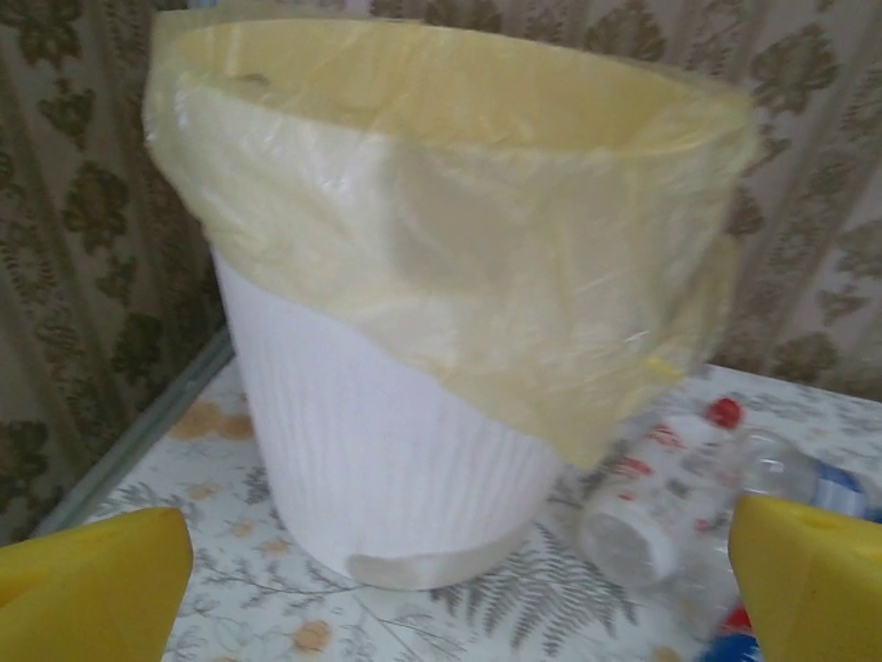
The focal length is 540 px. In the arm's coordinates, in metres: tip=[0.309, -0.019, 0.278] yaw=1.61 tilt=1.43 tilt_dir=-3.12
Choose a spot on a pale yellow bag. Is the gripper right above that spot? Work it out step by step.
Pale yellow bag: at (455, 221)
Where the gripper would land: below the picture
Gap right in the picture ≈ -0.001 m
Gap up in the picture ≈ 0.101 m
Picture right, in the arm's axes = (cos(yaw), sin(yaw)) = (cos(1.61), sin(1.61)) = (-0.039, 0.999)
Picture up, in the arm's axes = (-sin(yaw), cos(yaw)) = (-0.999, -0.039)
Move = gap right × picture right + gap up × picture up = -0.001 × (-0.039, 0.999) + 0.101 × (-0.999, -0.039) = (-0.101, -0.005) m
Target = tip + move = (0.309, -0.019) + (-0.101, -0.005) = (0.208, -0.024) m
Length of the move = √((-0.101)² + (-0.005)²) = 0.101 m
Lined up (within 0.02 m)? 0.101 ≥ 0.02, so no
